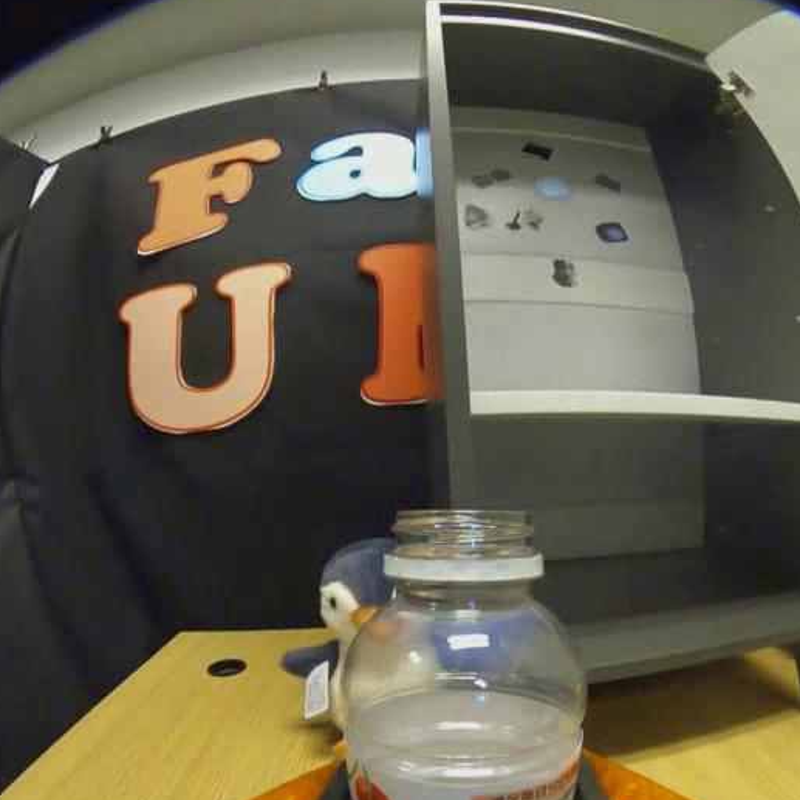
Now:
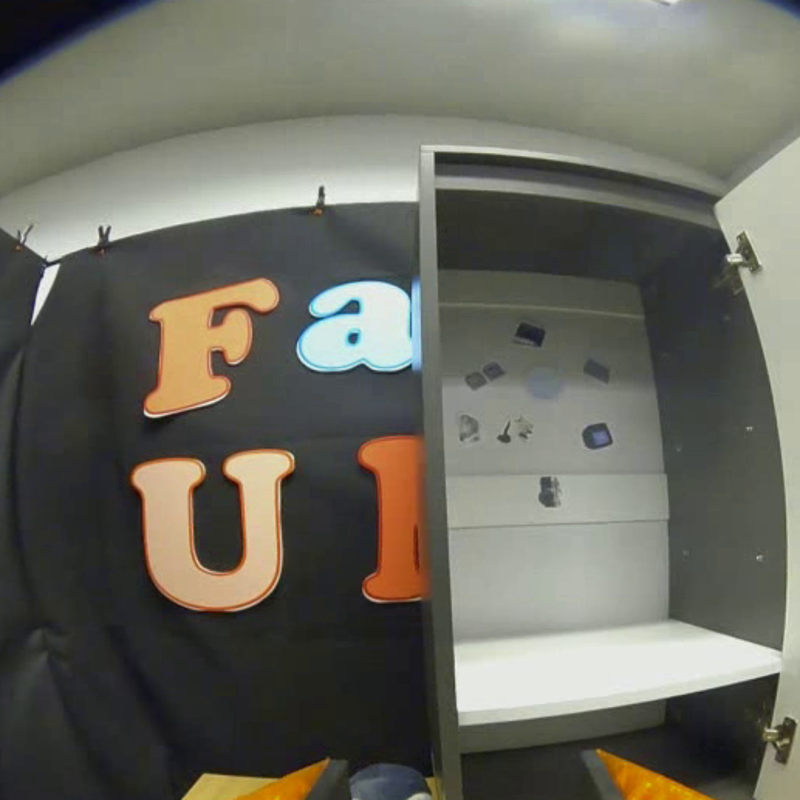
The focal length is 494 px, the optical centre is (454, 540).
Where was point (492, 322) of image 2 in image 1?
[499, 142]
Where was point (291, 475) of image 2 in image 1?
[286, 285]
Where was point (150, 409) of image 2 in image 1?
[144, 248]
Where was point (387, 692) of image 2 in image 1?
[387, 516]
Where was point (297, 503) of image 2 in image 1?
[292, 312]
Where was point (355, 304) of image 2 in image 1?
[357, 149]
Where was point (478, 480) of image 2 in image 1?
[490, 258]
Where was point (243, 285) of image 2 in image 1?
[244, 145]
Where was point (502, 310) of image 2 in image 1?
[509, 133]
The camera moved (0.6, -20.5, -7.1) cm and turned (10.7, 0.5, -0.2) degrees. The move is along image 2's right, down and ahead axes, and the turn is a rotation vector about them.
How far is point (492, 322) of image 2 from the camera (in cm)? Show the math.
Same point in image 1: (499, 142)
Lens distortion: too large to triangulate
Depth: about 69.4 cm
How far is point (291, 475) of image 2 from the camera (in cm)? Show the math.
Same point in image 1: (286, 285)
Lens distortion: too large to triangulate
Depth: about 82.2 cm
